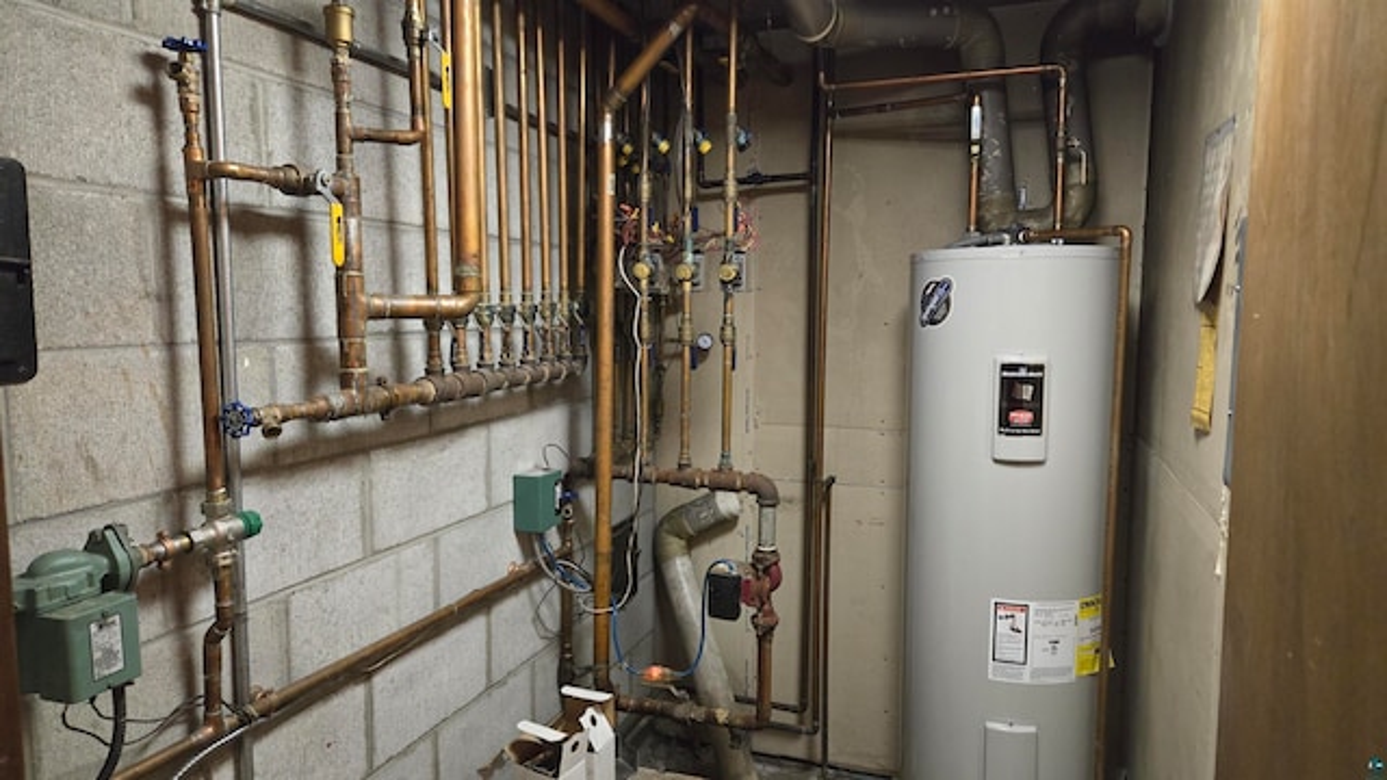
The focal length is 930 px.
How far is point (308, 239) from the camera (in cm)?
185.2
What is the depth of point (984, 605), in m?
2.403
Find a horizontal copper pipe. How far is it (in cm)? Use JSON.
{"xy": [415, 393], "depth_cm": 198.6}
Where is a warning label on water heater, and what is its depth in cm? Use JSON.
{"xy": [1041, 640], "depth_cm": 236.5}
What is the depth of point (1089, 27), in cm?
261.8
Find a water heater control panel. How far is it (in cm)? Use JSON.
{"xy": [1019, 408], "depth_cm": 234.0}
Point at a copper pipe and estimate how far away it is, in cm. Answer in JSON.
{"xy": [815, 417], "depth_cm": 303.0}
